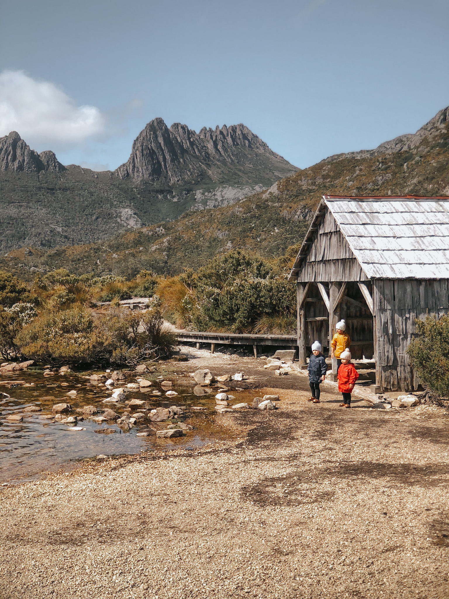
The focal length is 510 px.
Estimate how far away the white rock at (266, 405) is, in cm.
1109.4
